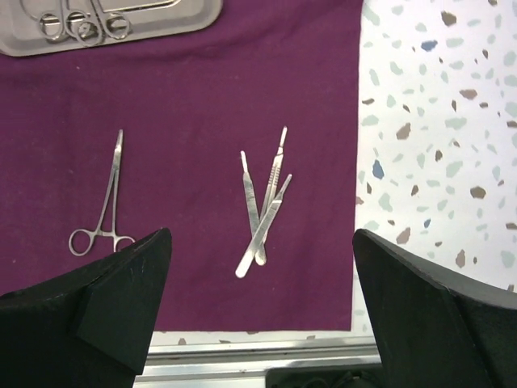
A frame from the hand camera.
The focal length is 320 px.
<question>how much left or right till im lined up with the aluminium rail at pixel (258, 356)</question>
<answer>About 0.5 cm to the left, I think.</answer>
<question>how far is the steel tray at pixel (24, 48) off the gripper centerline, left or right?</question>
<answer>Just about 24.8 cm to the left.</answer>
<question>Looking at this photo, what's the depth of the aluminium rail at pixel (258, 356)?</question>
<answer>It's roughly 35.4 cm from the lens.</answer>
<question>The steel tray at pixel (24, 48) — how far ahead of the fingertips along the approach axis?</question>
<answer>24.6 cm.</answer>
